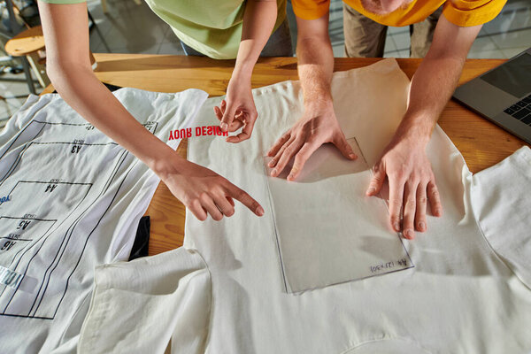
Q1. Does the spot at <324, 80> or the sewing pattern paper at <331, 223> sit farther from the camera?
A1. the spot at <324, 80>

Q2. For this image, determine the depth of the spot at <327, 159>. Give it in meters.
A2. 0.684 m

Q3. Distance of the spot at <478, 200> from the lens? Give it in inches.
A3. 23.2 in

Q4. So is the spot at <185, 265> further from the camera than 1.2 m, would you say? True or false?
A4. false

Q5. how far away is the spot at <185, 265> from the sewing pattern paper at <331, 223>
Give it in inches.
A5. 9.7 in

